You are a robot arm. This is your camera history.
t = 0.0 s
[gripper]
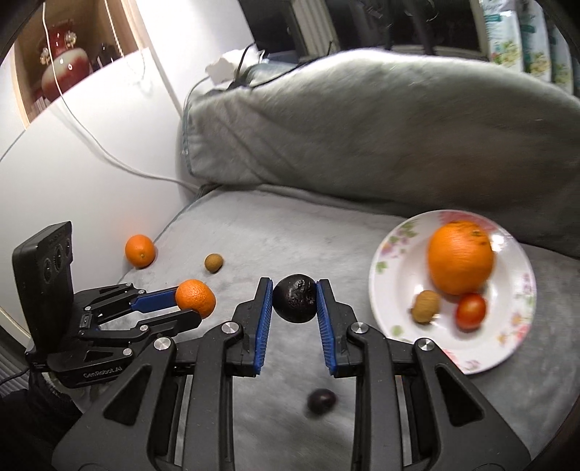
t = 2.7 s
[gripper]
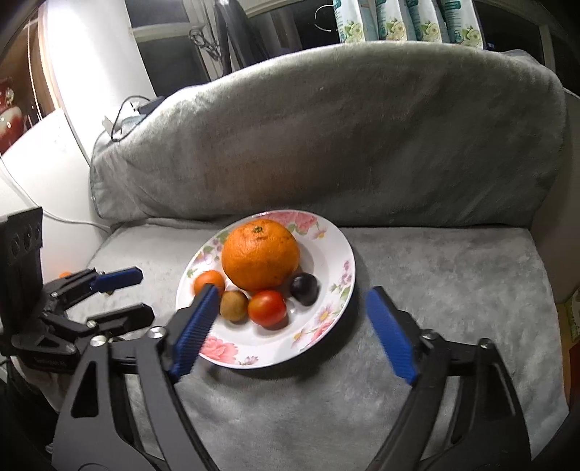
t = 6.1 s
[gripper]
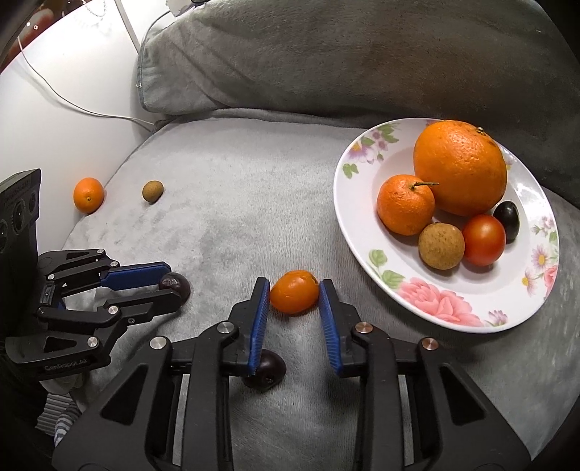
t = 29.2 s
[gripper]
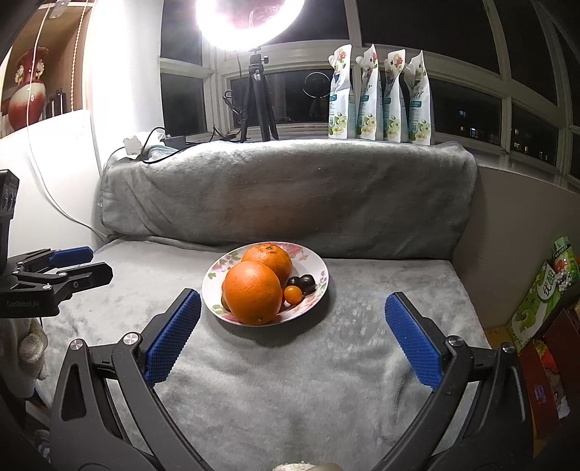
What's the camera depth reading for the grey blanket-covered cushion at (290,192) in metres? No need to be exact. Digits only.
0.34
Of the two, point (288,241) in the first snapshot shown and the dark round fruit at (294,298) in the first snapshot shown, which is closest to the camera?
dark round fruit at (294,298) in the first snapshot shown
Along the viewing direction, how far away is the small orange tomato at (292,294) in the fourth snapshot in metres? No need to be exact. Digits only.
0.27
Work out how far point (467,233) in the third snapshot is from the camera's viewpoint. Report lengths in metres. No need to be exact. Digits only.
0.10
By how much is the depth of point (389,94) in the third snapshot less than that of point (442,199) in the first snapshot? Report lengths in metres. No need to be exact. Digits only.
0.05
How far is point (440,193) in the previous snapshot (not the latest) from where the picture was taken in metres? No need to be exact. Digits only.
0.11
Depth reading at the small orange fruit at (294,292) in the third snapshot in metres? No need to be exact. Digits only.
0.11
